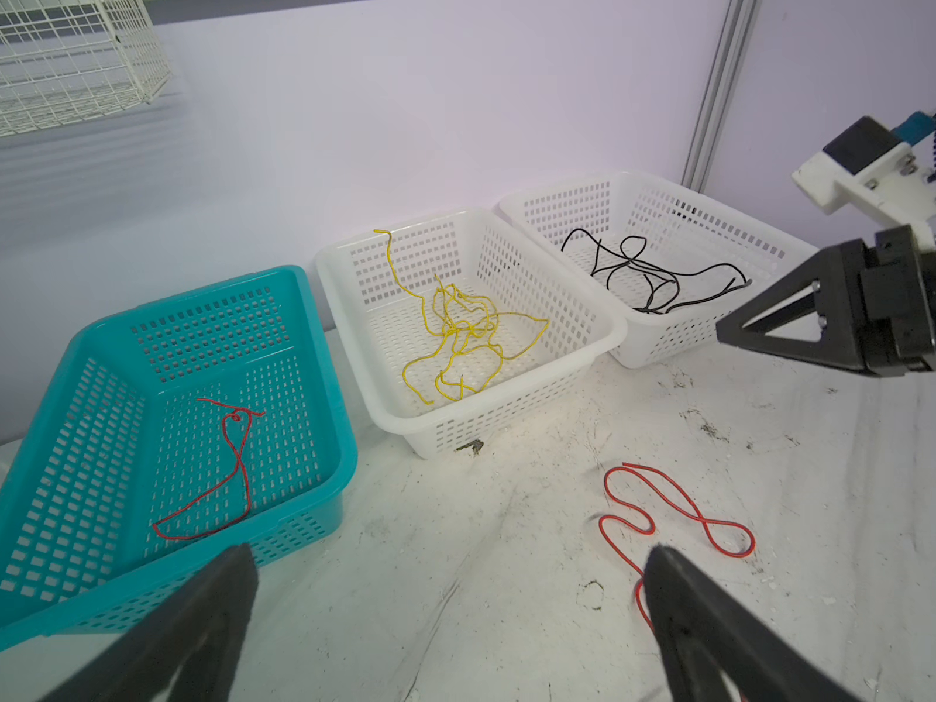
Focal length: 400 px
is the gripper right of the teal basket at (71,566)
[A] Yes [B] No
A

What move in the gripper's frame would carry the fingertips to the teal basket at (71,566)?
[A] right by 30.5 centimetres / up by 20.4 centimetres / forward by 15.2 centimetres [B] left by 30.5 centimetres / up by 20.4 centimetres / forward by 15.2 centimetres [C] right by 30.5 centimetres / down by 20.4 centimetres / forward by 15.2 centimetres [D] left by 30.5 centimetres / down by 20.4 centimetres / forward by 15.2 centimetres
D

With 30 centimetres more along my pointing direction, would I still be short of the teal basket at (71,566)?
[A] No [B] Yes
A

